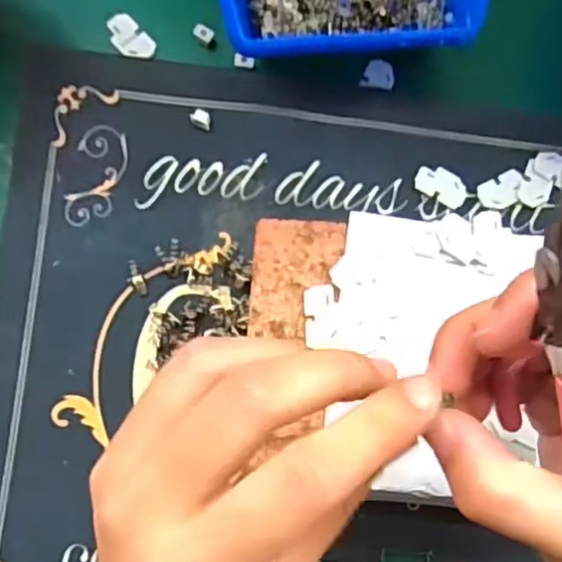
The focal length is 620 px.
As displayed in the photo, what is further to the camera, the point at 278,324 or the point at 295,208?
the point at 295,208

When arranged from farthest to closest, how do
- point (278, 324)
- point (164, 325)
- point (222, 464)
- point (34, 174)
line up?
point (34, 174) → point (164, 325) → point (278, 324) → point (222, 464)

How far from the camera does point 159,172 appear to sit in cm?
33.4

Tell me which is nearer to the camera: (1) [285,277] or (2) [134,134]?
(1) [285,277]

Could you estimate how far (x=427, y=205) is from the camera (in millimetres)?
323

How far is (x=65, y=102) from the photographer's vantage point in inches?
13.72

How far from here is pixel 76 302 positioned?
0.32 m

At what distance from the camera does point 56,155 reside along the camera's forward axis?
339 millimetres

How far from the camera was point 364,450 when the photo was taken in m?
0.14

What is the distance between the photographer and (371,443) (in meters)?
0.14

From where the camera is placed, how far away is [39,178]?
0.34m

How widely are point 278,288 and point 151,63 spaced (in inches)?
6.13

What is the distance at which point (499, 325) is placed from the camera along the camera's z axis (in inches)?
5.79

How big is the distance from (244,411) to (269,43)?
0.21 metres

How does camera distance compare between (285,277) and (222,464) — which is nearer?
(222,464)

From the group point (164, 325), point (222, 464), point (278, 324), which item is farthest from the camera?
point (164, 325)

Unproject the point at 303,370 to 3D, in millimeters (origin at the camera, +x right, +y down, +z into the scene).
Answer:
(6, 23, 152)

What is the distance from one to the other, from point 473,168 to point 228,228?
127 mm

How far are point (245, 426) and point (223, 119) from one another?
0.741ft

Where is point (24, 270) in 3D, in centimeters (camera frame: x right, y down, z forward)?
(-11.8, -0.1, 32.1)

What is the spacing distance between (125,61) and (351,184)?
0.13m

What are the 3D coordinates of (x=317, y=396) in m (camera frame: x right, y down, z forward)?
(0.009, 0.028, 0.149)

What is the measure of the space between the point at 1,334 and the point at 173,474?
0.20m
